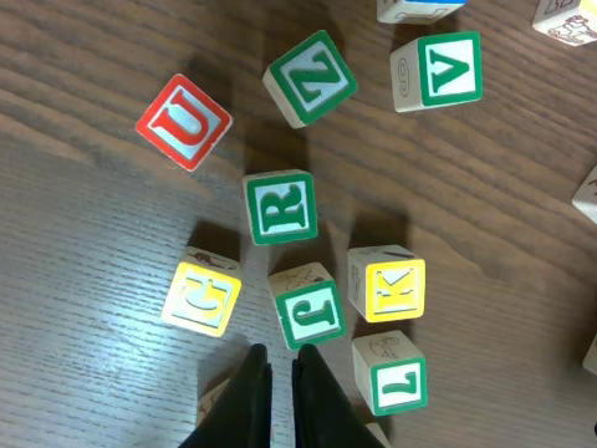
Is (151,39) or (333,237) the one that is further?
(333,237)

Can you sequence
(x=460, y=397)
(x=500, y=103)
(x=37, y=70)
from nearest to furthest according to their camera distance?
(x=37, y=70) → (x=500, y=103) → (x=460, y=397)

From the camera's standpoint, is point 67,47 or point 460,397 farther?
point 460,397

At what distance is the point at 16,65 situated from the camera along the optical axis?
0.177 metres

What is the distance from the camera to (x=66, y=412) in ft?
0.691

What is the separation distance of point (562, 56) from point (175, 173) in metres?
0.216

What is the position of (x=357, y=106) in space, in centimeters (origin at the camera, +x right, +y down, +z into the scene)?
(3.0, -6.0, 20.9)

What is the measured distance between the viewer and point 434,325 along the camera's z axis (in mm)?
241

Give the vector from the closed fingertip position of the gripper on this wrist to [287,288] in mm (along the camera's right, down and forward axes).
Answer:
(0, -3, 100)

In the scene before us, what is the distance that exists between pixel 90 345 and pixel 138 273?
4.7 centimetres

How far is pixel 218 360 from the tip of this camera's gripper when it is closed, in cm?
13.8

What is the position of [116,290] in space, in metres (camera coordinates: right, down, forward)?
(-0.094, 0.034, 0.204)

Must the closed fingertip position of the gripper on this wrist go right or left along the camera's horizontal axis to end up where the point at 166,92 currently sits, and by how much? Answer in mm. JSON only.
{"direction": "left", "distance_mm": 49}

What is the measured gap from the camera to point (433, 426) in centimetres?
25.4

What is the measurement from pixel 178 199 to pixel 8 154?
0.267 ft

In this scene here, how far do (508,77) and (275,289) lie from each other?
16.8cm

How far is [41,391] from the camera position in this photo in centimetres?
20.6

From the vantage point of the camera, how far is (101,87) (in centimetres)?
18.5

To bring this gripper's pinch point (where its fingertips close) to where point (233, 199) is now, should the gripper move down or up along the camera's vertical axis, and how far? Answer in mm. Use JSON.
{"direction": "up", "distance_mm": 46}

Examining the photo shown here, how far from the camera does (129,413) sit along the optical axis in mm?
217

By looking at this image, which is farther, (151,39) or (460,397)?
(460,397)

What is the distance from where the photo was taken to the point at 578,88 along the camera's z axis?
230 mm

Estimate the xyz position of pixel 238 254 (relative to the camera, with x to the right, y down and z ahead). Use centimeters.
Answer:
(-3.2, 1.6, 21.2)

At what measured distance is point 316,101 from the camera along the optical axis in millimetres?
175

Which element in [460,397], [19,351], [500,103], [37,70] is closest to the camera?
[37,70]

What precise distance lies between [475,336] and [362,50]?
0.177 meters

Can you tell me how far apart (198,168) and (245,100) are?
4.1 cm
